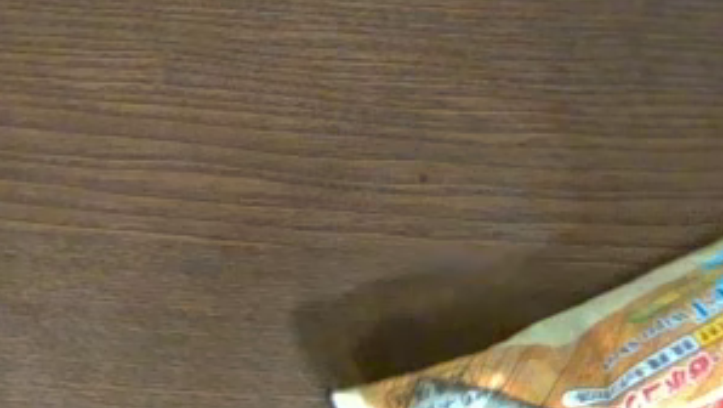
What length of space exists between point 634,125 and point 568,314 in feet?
0.219

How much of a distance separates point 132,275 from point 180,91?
2.57 inches

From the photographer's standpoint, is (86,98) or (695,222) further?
(695,222)

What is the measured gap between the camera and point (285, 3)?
0.260 meters

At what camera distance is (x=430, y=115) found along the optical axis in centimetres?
26.8

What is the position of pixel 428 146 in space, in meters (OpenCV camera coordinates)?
(0.021, -0.019, 0.269)

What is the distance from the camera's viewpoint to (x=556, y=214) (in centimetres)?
27.5

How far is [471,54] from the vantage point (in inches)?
10.52

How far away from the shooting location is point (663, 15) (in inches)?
10.69

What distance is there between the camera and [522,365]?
260mm

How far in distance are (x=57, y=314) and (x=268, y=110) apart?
0.102 meters

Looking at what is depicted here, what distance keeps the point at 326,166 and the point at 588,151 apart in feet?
0.286

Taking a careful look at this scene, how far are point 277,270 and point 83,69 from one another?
9.4 centimetres

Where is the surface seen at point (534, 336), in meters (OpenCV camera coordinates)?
(0.057, 0.044, 0.272)

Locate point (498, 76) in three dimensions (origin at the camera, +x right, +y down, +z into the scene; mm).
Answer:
(44, -42, 269)

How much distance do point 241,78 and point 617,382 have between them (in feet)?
0.507

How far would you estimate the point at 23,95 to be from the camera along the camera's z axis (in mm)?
255

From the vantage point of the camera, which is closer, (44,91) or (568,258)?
(44,91)

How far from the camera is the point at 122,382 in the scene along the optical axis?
0.875 feet

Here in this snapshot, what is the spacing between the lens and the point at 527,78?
26.9 centimetres
